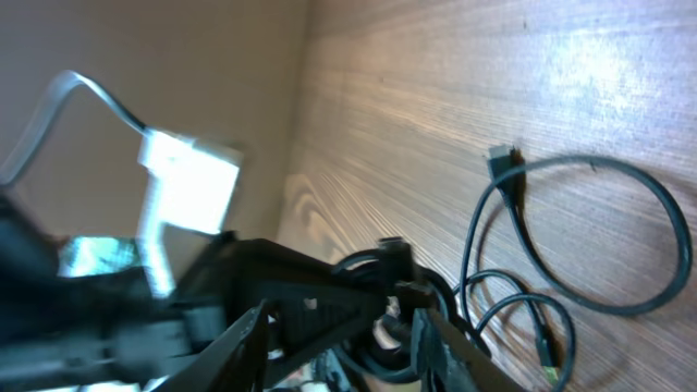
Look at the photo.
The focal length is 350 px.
Could you work out the distance between the spot at (179, 221) and the spot at (485, 372) in millimeters? Answer in a sentence.
I'd say 137 mm.
Could you work out the distance between the spot at (432, 159) and the spot at (534, 309) in millimeters? Answer in a sentence.
I'd say 177 mm.
Could you work out the distance between the spot at (33, 318) and the spot at (73, 225) in millimeters? Answer in a sentence.
I'd say 780 mm.
